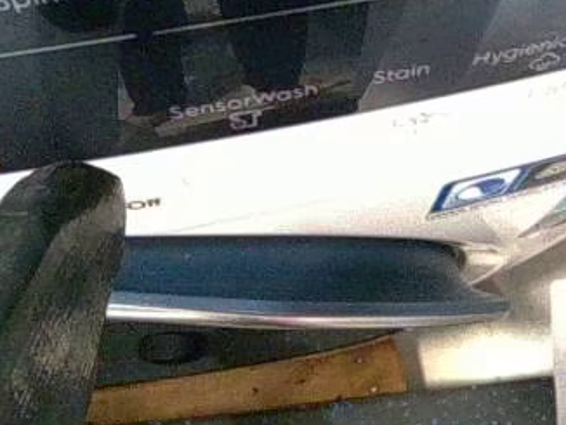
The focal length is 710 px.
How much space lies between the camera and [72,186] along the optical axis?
8.3 cm

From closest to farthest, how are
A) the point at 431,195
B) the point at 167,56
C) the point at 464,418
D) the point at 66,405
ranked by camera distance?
the point at 66,405
the point at 167,56
the point at 431,195
the point at 464,418

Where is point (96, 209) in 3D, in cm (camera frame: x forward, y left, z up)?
(8.6, 2.3, 0.0)

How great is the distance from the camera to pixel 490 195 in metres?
0.21

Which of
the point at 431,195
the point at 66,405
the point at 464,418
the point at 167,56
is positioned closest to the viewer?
the point at 66,405

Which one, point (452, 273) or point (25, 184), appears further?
point (452, 273)

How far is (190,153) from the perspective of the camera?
0.432 ft

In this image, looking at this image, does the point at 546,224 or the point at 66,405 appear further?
the point at 546,224

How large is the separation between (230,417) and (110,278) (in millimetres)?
644

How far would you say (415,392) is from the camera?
72.0cm

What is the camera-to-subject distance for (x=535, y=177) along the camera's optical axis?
0.20 metres

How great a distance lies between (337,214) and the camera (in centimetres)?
18.9

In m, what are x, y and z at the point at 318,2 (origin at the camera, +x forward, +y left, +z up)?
(0.103, -0.005, 0.031)

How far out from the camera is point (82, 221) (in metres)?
0.08

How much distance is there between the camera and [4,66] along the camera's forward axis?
4.02 inches

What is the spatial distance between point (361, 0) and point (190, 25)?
2.6cm

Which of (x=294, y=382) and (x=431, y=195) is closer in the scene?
(x=431, y=195)

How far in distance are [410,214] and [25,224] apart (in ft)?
0.49

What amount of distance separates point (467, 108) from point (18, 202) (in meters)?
0.10

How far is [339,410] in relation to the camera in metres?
0.71

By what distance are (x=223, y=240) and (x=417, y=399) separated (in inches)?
22.20

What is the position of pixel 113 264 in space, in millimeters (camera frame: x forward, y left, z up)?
(95, 23, -7)

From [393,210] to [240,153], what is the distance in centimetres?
7.3
